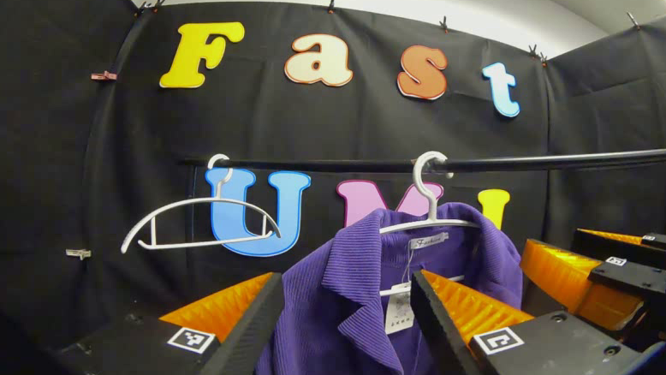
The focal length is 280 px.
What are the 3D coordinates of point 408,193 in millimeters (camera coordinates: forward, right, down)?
(836, 236, 24)

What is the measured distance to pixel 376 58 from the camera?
88.8cm

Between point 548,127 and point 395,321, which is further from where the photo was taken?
point 548,127

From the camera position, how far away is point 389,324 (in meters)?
0.341

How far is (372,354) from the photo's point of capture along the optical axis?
0.237 m

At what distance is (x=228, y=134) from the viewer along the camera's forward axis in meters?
0.815

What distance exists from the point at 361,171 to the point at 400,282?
178 mm

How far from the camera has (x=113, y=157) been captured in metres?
0.764

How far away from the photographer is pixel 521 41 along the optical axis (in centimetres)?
110.1

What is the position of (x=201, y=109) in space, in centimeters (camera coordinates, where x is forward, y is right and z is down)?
(81.0, -44.7, -28.2)

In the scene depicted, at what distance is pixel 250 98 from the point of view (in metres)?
0.827

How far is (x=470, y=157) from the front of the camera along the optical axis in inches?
34.18

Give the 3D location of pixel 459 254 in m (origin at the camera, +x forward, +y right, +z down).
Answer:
(0.345, 0.173, 0.112)

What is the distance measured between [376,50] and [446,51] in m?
0.298

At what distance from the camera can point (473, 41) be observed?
909 millimetres

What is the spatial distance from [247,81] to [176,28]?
0.477 metres

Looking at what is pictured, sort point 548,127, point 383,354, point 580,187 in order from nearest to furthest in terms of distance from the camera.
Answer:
point 383,354 < point 580,187 < point 548,127

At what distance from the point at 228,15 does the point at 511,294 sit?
1277mm

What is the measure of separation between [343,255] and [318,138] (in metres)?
0.630

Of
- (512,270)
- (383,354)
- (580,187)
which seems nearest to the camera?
(383,354)

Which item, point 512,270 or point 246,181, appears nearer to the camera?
point 512,270

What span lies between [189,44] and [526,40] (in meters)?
1.815

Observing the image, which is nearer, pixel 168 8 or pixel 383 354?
pixel 383 354
